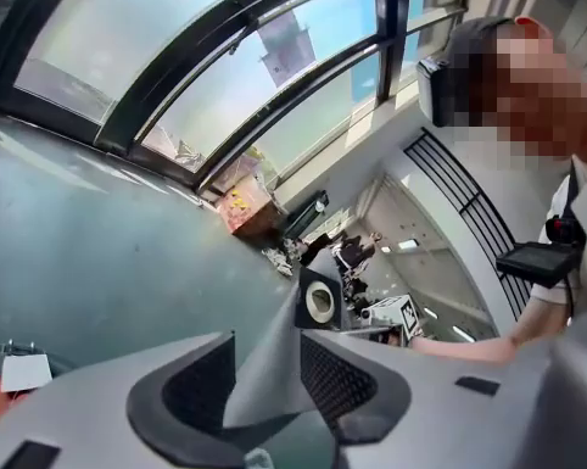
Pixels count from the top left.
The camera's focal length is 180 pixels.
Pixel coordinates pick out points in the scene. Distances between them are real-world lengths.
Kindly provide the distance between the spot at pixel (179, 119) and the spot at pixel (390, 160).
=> Roughly 359 centimetres
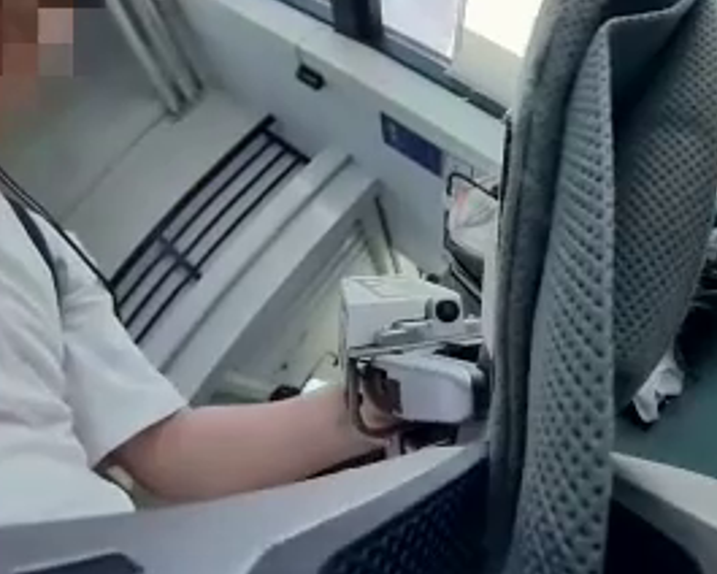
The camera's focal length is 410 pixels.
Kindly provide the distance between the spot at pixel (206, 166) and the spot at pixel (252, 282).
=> Roughly 112 centimetres
